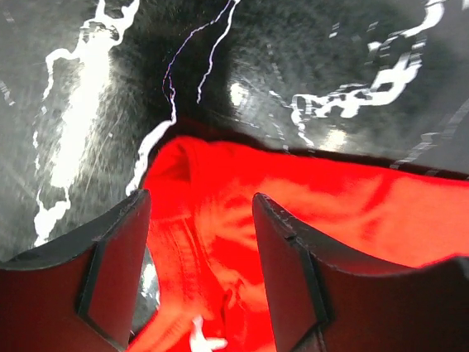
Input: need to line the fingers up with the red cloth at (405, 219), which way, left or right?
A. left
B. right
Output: B. right
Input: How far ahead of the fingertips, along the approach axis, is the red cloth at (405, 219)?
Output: 17 millimetres
